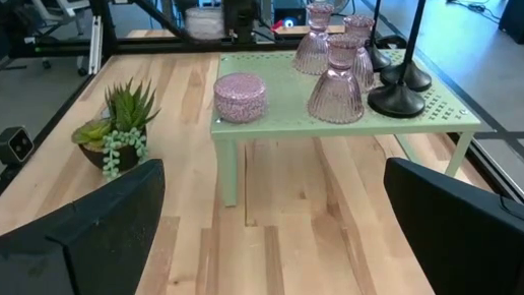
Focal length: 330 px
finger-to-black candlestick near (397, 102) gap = 337 millimeters.
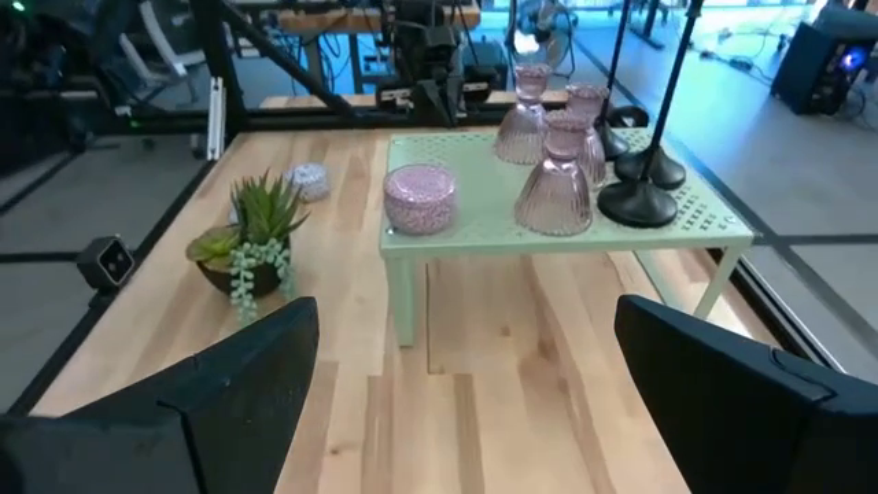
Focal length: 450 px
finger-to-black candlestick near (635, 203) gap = 329 millimeters.
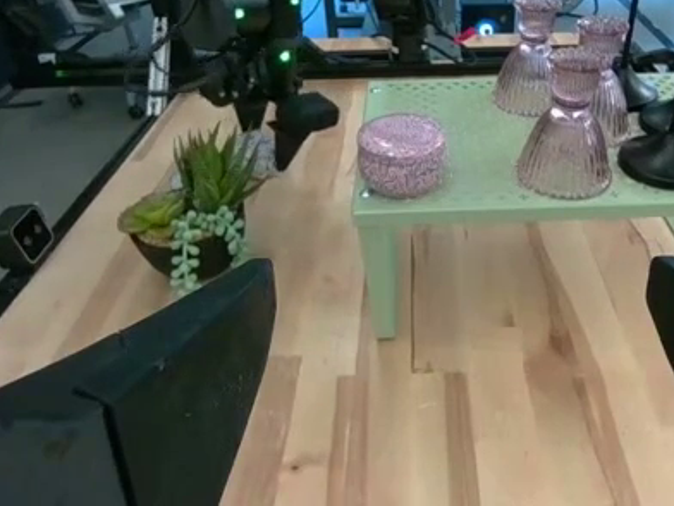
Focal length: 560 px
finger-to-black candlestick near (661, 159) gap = 337 millimeters.
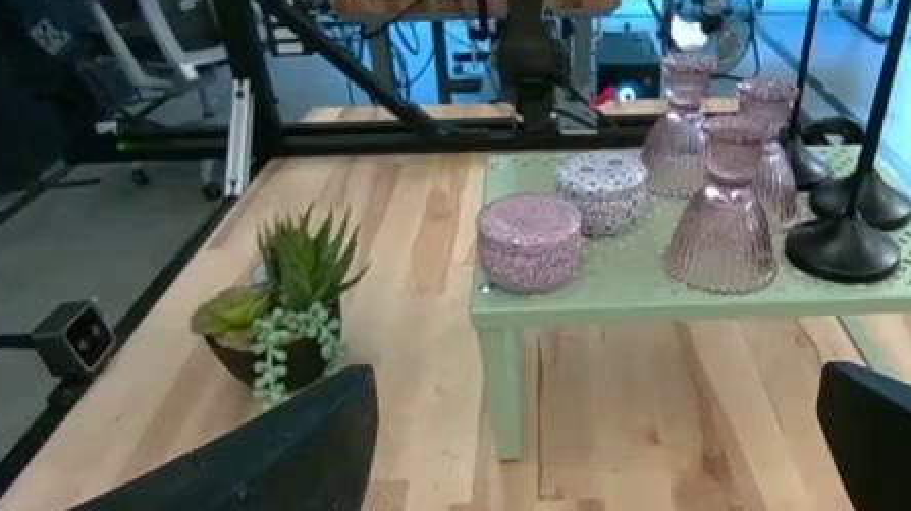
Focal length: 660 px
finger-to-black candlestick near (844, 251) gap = 337 millimeters.
